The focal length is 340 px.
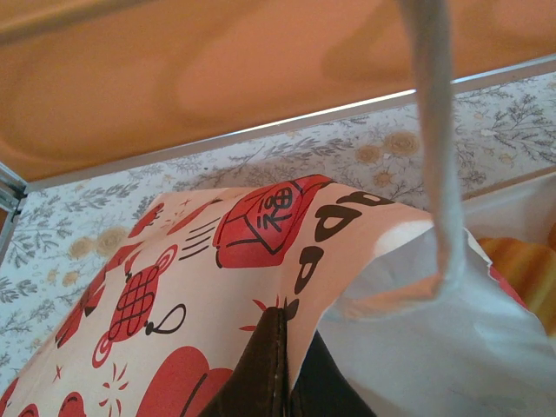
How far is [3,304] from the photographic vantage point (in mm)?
379

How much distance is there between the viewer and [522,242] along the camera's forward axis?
0.262m

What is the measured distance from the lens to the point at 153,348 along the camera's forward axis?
5.37 inches

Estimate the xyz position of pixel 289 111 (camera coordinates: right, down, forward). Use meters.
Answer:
(0.016, -0.133, 0.469)

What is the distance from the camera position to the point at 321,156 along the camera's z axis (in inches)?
15.92

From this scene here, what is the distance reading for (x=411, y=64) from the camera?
425 millimetres

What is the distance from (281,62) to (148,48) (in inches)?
6.00

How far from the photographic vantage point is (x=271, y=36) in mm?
384

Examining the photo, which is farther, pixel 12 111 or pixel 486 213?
pixel 12 111

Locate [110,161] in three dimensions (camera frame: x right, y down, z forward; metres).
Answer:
(-0.250, -0.069, 0.503)

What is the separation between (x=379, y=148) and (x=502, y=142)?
129 millimetres

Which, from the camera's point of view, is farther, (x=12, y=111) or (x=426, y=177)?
(x=12, y=111)

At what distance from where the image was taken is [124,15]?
348 mm

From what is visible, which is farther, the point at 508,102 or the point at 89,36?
the point at 508,102

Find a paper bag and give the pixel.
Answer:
[174,286]

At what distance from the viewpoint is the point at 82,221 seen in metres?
0.424

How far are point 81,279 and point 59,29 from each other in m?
0.269

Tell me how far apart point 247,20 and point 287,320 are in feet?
1.213
